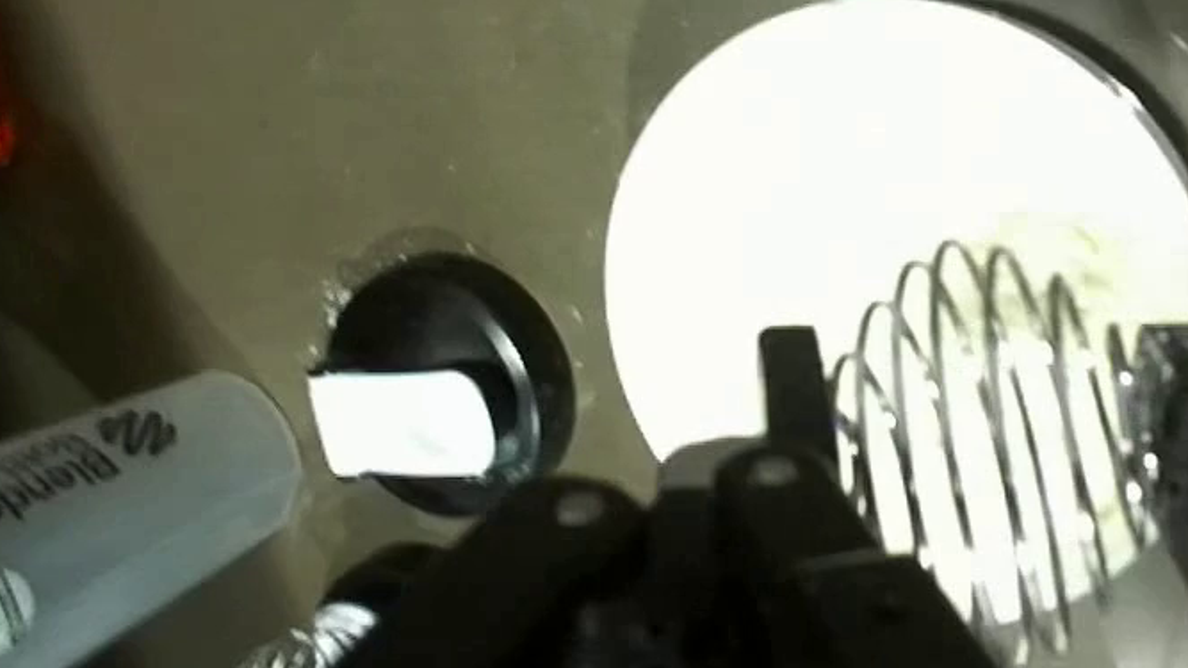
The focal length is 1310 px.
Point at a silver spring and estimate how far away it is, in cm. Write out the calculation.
Pixel: (992, 440)
Opposite edges: (867, 310), (1130, 556)
Apparent size = √((1130 − 867)² + (556 − 310)²) = 360 px
True size ≈ 9.0 cm
Distance from the camera = focal length × true size / apparent size = 1310 × 9.0 / 360 = 32.8 cm
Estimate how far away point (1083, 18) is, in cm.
36.1
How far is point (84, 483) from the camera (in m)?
0.440
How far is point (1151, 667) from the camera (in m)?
0.400
